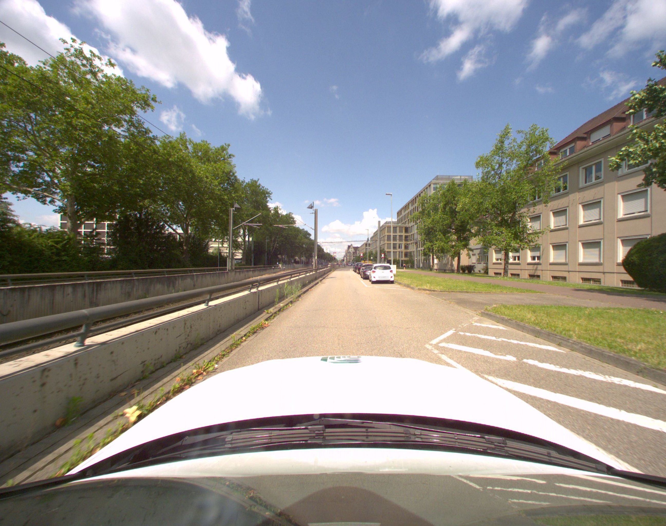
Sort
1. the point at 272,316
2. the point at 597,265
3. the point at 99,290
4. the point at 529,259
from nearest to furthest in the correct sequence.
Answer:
the point at 272,316, the point at 99,290, the point at 597,265, the point at 529,259

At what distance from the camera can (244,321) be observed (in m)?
6.19

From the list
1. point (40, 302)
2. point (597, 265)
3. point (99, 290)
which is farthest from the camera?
point (597, 265)

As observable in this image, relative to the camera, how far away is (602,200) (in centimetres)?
2208

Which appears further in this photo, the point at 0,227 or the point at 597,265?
the point at 597,265

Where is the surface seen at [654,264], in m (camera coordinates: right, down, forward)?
(18.10, 0.18, 14.26)

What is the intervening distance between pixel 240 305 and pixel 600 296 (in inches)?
610

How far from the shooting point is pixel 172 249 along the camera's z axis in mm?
31035

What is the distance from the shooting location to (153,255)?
93.1 feet

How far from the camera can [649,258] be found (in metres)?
14.4

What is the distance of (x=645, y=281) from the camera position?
14809mm

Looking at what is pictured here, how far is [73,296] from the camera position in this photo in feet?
31.8

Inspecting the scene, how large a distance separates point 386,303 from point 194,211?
32.3 meters

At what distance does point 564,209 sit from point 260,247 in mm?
57284

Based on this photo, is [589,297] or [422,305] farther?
[589,297]

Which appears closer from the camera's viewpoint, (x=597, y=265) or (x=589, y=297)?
(x=589, y=297)

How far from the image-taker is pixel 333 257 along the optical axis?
77.0 metres

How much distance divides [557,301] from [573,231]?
69.7 feet

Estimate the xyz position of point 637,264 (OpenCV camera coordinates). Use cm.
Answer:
(1800, 20, 1495)

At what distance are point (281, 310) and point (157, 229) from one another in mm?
28150

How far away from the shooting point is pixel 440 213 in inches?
1529

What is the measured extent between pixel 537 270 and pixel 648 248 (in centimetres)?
1555

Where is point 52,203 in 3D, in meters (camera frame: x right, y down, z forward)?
(-26.62, -5.31, 23.26)
